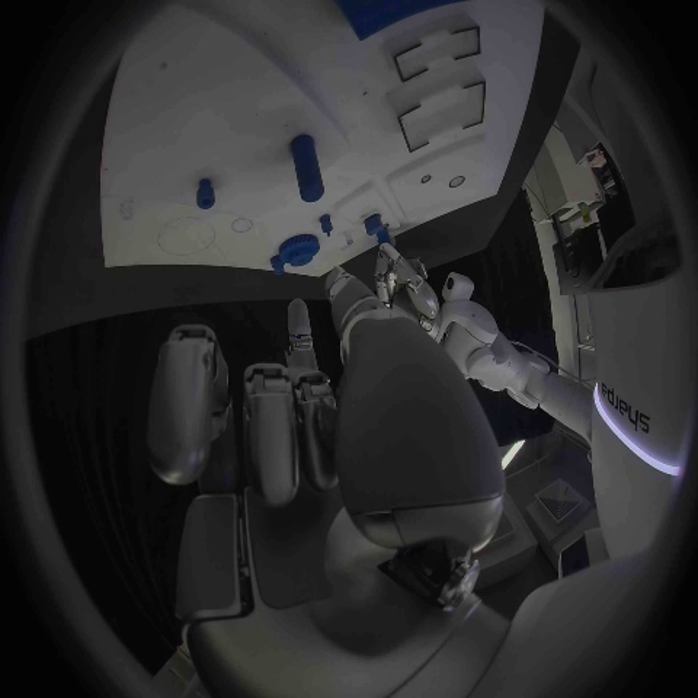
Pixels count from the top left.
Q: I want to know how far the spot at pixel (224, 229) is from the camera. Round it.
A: around 0.18 meters
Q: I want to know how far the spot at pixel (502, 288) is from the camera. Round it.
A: around 1.16 meters
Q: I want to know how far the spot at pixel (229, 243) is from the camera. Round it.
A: around 0.20 meters
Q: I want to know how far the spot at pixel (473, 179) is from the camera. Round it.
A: around 0.19 meters
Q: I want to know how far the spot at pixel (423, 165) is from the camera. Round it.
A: around 0.16 meters
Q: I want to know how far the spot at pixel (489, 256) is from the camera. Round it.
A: around 1.19 meters
